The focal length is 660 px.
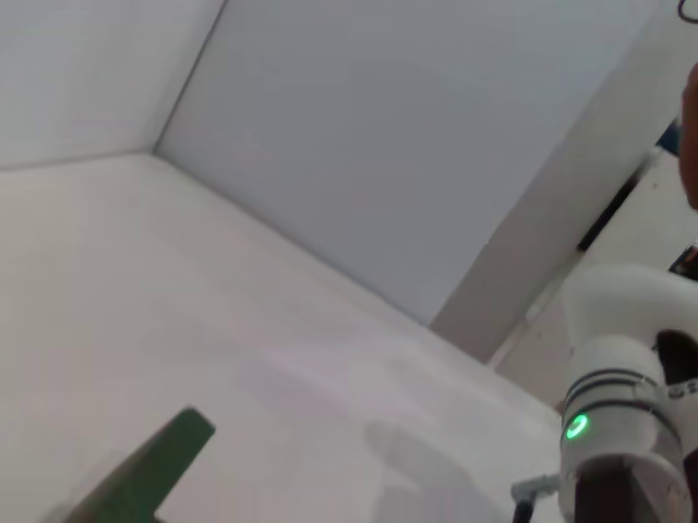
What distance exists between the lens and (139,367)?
0.431 metres

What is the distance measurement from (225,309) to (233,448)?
17.0cm

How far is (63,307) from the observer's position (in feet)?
1.450

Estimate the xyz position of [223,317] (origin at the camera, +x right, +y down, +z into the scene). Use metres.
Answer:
(-0.098, 0.044, 0.548)

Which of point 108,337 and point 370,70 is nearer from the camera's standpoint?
point 108,337

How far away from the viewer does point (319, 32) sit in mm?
712

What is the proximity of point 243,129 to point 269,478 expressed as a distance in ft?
1.505

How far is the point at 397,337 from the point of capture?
720 millimetres

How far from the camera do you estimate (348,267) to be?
0.772 meters

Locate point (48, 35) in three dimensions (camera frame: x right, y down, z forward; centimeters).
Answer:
(-22.0, -17.3, 50.5)

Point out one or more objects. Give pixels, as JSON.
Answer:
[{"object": "case", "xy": [153, 469]}]

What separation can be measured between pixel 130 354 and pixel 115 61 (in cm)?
30.9

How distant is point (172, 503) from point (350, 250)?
17.83 inches

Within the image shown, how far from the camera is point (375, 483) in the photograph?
1.521 feet

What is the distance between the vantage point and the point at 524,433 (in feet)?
2.255

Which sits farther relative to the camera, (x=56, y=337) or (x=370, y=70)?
(x=370, y=70)

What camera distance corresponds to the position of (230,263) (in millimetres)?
653

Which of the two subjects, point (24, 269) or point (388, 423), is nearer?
point (24, 269)
